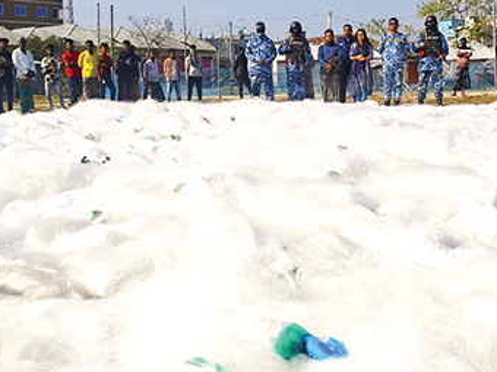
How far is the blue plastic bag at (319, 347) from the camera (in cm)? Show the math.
Edge pixels: (298, 345), (348, 353)
Real size ≈ 12.9 cm
Apparent size = √((348 - 298)² + (353 - 345)²) = 51 px
Focal length ≈ 660 px
Depth = focal length · real size / apparent size = 660 · 12.9 / 51 = 166.9 cm
